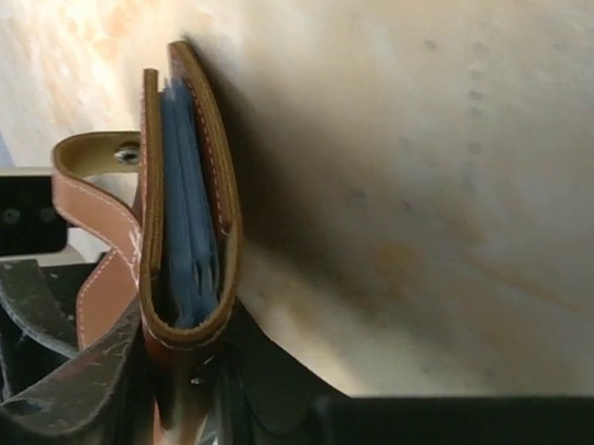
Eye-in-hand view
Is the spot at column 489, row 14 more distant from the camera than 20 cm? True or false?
False.
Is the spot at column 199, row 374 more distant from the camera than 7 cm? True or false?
True.
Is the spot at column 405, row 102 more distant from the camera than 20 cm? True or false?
False.
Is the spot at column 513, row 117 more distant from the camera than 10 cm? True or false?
False.
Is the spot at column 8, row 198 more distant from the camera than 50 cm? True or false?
False.
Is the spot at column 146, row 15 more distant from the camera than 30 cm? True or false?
False.
